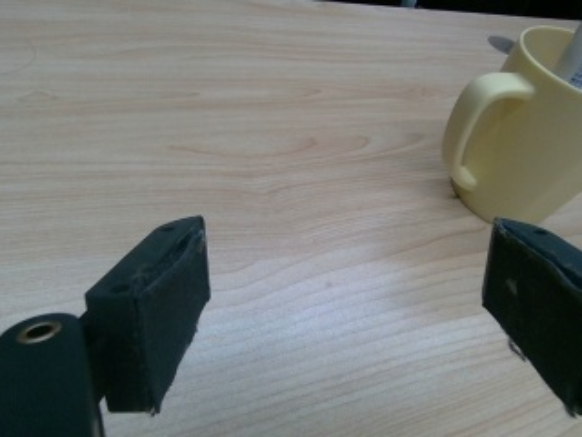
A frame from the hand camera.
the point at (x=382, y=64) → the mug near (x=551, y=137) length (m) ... 0.209
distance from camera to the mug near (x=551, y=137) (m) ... 0.199
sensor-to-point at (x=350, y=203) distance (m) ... 0.250
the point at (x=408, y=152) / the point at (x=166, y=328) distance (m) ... 0.255
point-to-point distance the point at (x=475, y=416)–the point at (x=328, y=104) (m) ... 0.235
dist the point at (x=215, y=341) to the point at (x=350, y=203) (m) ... 0.119
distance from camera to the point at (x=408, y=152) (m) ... 0.294
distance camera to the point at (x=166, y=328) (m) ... 0.075
